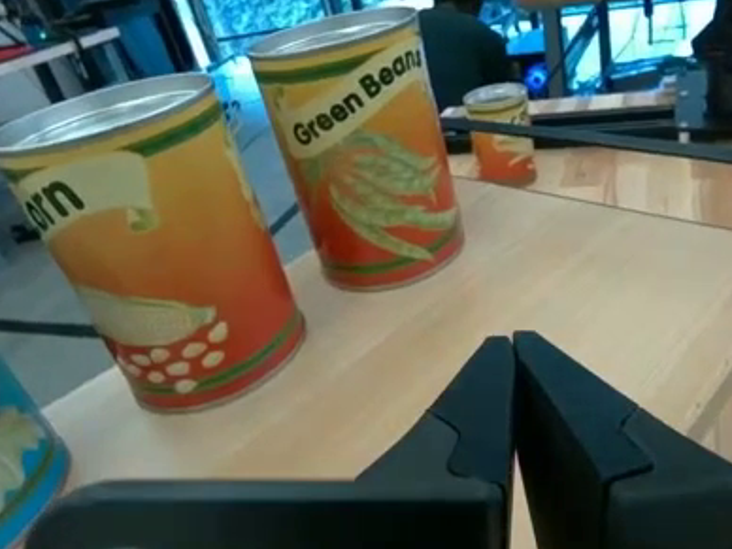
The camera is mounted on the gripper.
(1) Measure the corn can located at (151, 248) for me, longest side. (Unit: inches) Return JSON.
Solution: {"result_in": 4.5}
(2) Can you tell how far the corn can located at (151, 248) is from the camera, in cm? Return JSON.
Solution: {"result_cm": 18.0}
